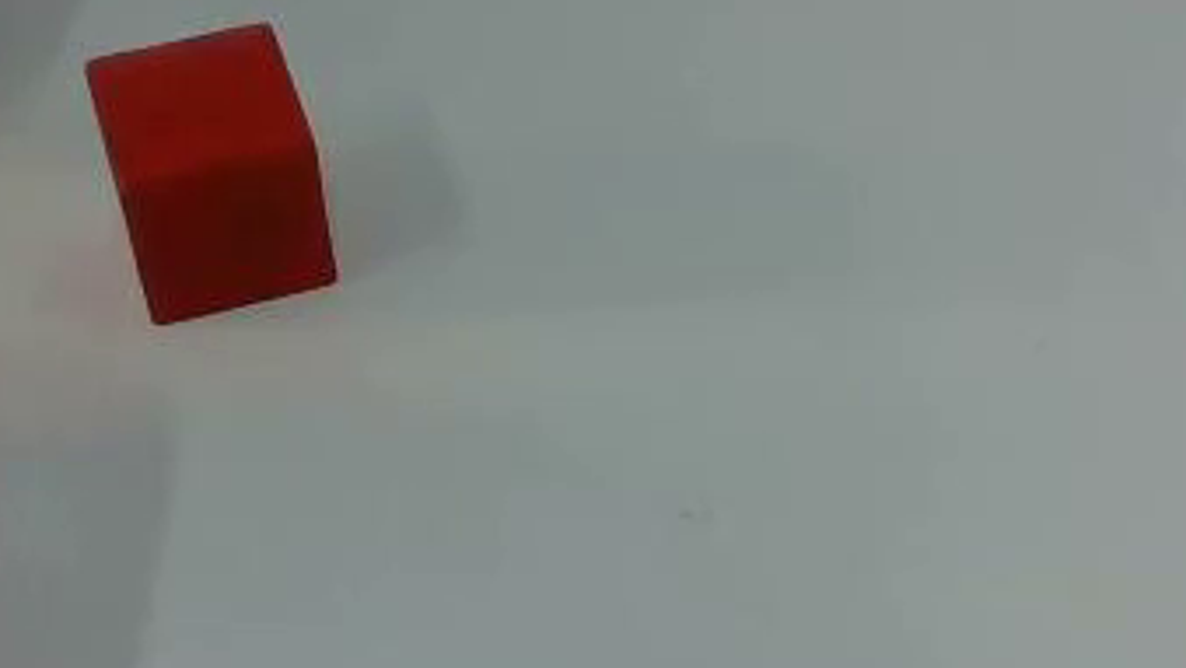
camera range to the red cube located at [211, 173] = 0.51 metres
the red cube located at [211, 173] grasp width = 0.05 metres
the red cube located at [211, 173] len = 0.07 metres
